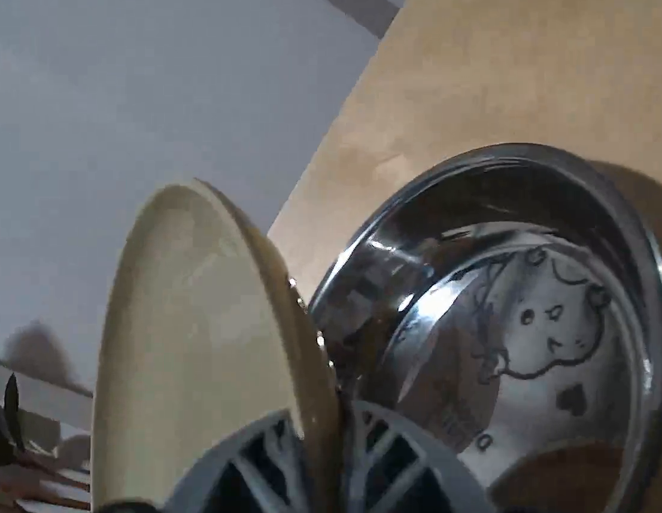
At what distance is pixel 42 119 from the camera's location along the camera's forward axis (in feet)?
4.680

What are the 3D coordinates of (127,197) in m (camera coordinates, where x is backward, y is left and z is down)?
(-1.559, 0.553, -0.159)

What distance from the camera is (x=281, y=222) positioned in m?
0.488

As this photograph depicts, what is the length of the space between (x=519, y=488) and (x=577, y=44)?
0.208 m

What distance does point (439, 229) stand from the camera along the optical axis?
0.271 m

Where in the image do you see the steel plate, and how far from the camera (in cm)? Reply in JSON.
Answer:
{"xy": [524, 343], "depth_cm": 23.0}

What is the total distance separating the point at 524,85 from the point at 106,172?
141.5cm

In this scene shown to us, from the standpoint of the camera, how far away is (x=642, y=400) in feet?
0.476

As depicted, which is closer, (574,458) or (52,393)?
(574,458)

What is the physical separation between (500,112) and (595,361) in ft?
0.512

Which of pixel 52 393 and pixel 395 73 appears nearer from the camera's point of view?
pixel 395 73

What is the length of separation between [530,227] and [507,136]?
7.4 centimetres

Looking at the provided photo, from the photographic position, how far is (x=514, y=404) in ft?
0.723

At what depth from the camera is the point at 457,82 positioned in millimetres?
355

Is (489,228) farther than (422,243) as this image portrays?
No

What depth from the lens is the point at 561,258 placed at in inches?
9.01

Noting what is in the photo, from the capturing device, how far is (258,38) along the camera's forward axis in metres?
1.377

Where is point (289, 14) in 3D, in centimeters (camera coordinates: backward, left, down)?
(-138.4, 10.0, -58.7)
